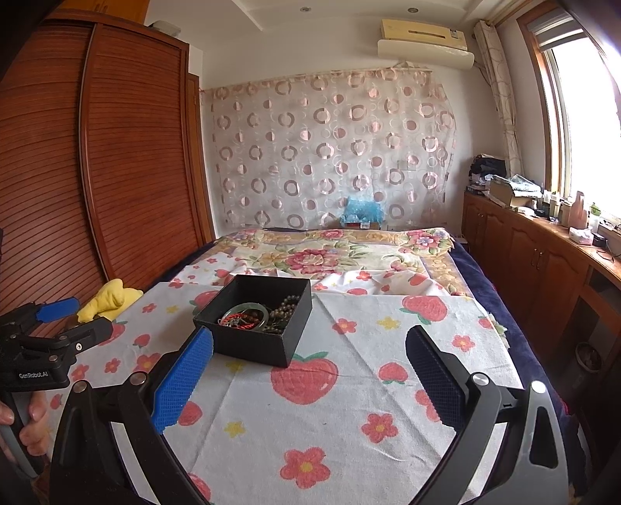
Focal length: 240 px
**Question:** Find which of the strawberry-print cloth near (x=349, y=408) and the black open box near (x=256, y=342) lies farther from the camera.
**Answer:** Farther: the black open box

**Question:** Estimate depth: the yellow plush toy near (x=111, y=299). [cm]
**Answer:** About 52.4 cm from the camera.

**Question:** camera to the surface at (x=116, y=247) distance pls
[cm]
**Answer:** Close to 77.0 cm.

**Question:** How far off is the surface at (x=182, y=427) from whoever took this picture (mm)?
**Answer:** Roughly 186 mm.

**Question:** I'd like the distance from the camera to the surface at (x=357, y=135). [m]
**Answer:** It's about 1.840 m away.

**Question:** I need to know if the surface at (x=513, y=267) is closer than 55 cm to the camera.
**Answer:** No

